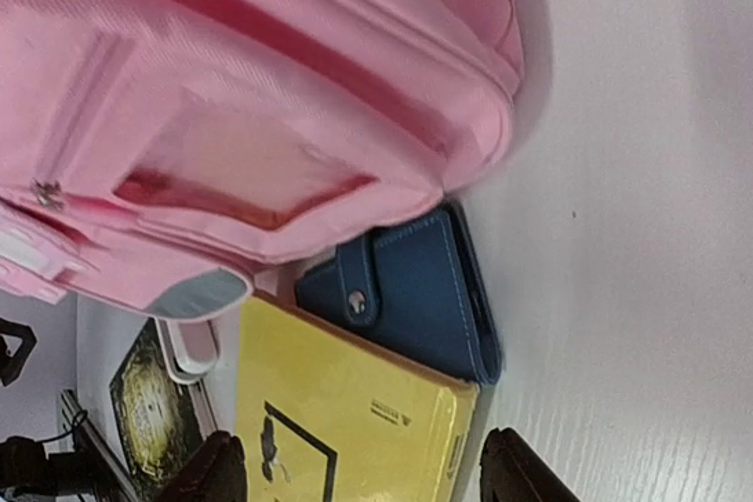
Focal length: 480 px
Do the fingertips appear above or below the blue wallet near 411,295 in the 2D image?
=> Below
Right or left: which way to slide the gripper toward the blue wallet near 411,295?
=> Right!
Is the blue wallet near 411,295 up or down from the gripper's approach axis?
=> Down
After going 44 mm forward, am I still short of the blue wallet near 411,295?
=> yes
